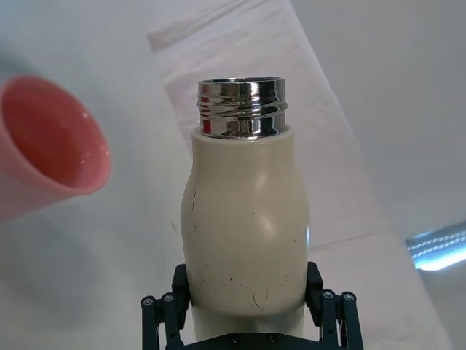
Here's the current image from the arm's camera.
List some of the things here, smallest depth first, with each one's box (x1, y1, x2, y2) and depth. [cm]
pink cup: [0, 76, 111, 222], 18.1 cm
white cloth: [0, 0, 450, 350], 22.1 cm

